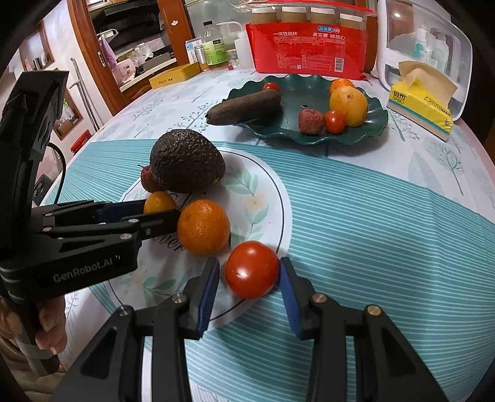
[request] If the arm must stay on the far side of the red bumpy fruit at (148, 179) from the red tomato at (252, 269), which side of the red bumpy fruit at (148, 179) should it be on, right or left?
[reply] left
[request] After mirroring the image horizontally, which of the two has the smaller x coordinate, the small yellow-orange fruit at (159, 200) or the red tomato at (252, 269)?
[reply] the red tomato
